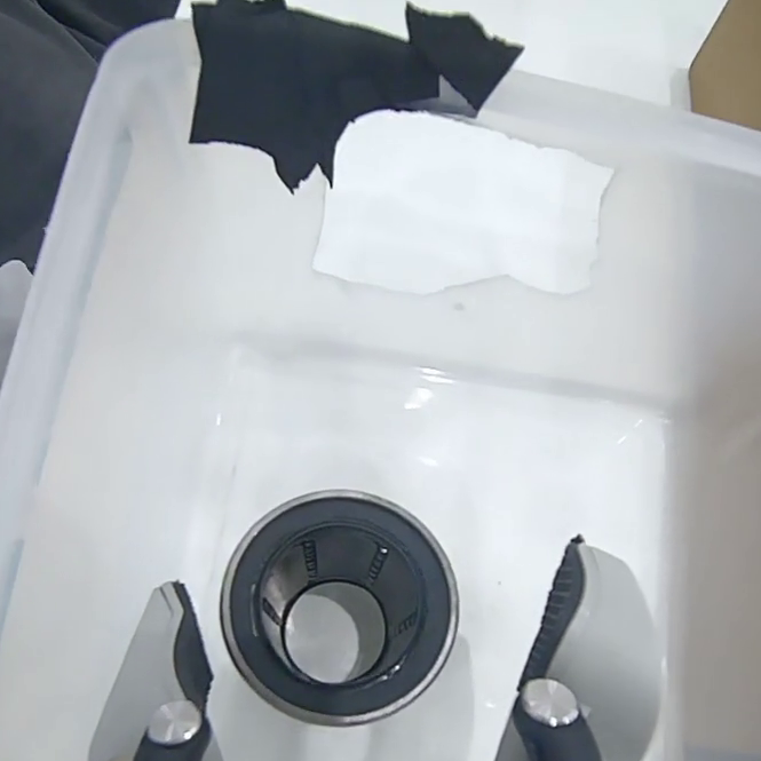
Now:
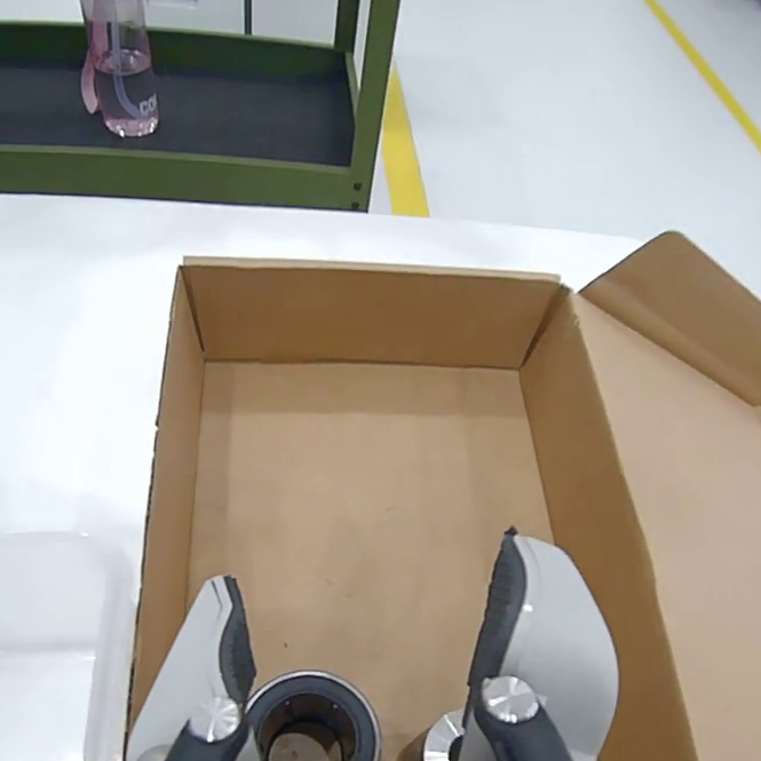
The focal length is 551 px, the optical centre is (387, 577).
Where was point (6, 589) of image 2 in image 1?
[673, 263]
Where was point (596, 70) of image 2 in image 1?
out of view
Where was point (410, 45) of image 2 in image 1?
out of view
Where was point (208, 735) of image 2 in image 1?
on the gripper
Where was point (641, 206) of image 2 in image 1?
out of view
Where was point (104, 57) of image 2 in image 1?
out of view
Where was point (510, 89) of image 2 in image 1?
out of view
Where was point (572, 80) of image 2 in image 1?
out of view
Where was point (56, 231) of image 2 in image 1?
out of view
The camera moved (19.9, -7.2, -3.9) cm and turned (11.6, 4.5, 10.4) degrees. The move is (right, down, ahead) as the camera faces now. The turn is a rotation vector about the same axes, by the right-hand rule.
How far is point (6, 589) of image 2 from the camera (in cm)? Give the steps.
Match in image 1: (673, 263)
Lens distortion: too large to triangulate
Depth by eye ≈ 20.7 cm
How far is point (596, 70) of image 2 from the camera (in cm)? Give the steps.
Match in image 1: out of view, so can't triangulate
Depth by eye ≈ 184.8 cm
